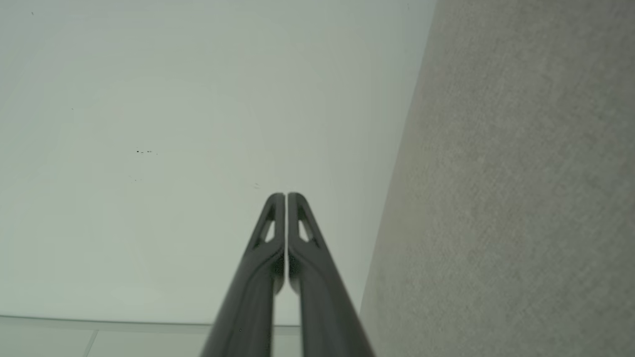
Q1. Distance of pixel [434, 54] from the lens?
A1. 318 mm

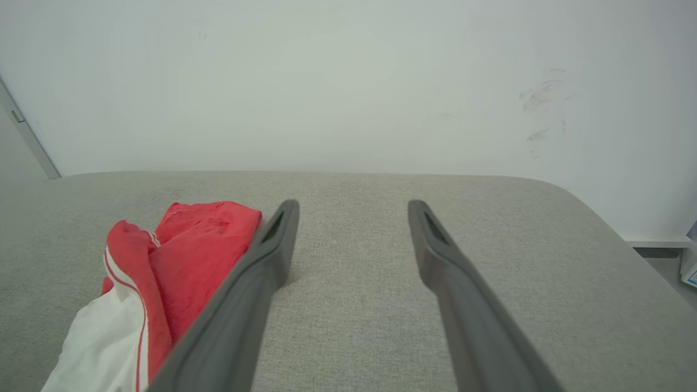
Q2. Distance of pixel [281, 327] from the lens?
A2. 246 mm

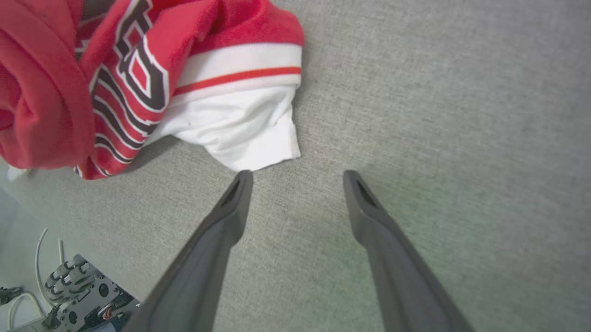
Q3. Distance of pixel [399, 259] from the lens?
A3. 66 mm

